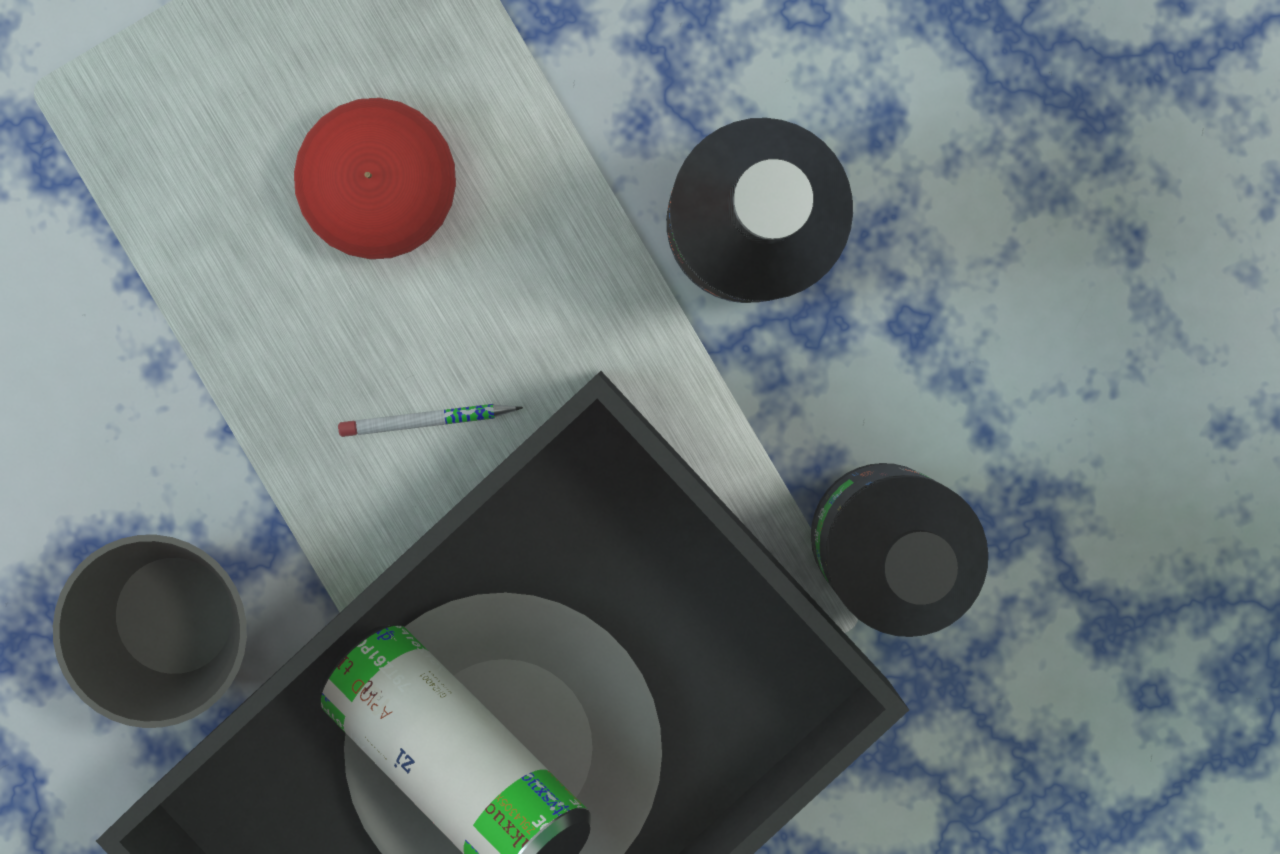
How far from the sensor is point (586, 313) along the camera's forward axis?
1.54 metres

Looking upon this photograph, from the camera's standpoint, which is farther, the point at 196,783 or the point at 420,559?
the point at 196,783

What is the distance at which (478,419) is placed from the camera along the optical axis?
153.9 cm

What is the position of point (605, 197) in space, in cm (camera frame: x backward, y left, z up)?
(-154.1, 1.6, 10.8)

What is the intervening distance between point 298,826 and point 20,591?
0.17 metres

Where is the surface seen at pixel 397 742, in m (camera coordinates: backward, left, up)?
(-1.463, 0.109, -0.141)

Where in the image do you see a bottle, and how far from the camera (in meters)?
(899,549), 1.342 meters

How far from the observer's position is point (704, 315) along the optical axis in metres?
1.55

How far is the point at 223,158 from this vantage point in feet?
5.05

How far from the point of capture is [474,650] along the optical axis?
5.044ft

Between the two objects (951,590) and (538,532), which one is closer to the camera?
(951,590)

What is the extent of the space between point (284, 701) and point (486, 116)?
0.958 ft

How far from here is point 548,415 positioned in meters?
1.54

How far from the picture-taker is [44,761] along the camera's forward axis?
5.092 ft

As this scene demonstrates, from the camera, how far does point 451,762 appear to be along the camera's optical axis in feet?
4.76

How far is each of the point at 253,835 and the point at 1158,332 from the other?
49.0 centimetres

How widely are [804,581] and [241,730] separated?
0.28 meters
